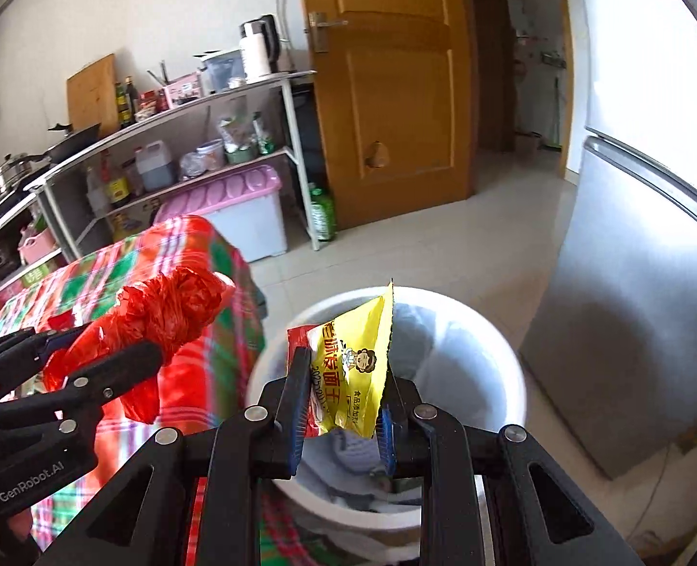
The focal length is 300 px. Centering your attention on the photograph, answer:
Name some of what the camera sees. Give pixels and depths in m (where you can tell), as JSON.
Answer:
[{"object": "steel refrigerator", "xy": [643, 257]}, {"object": "yellow snack wrapper", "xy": [353, 368], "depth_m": 0.096}, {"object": "lilac-lidded storage box", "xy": [232, 194], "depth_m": 1.036}, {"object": "metal shelf rack", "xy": [292, 126], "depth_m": 0.913}, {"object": "wooden door", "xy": [387, 93], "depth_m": 1.038}, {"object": "white trash bin", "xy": [493, 344], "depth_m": 0.254}]

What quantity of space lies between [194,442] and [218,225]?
3.666ft

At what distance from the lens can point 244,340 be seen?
1.140 feet

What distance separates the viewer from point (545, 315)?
1.913 ft

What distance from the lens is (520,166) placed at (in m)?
1.96

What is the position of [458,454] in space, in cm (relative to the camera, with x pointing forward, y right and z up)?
(5.9, 2.7, -4.1)

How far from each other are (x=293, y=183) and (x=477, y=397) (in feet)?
4.44

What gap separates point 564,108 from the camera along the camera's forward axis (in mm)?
2207

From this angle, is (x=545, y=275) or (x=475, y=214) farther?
(x=475, y=214)

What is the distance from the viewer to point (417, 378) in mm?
359

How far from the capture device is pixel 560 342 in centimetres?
54.1

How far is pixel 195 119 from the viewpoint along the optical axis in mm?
1101

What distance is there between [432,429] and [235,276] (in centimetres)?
41.5

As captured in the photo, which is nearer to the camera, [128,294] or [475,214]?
[128,294]

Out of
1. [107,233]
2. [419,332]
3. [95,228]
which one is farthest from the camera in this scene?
[107,233]

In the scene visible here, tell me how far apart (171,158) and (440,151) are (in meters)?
1.25

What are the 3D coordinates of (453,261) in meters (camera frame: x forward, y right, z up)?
(1.120, 0.414, 0.084)

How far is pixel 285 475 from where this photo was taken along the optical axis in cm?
6.3
